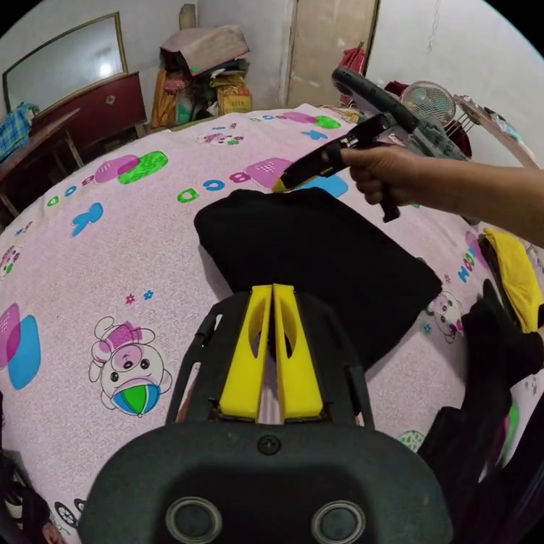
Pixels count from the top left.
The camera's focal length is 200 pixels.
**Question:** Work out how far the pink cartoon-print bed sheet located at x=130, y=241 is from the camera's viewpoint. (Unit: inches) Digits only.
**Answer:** 13.4

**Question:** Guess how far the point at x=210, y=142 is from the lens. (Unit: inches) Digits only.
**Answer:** 22.6

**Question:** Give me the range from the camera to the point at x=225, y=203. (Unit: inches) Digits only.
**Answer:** 13.0

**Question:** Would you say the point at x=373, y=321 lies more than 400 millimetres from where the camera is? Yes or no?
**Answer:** no

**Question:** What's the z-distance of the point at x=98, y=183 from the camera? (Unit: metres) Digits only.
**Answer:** 0.432

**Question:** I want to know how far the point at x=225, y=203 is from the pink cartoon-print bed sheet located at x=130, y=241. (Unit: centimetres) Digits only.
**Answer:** 20.7

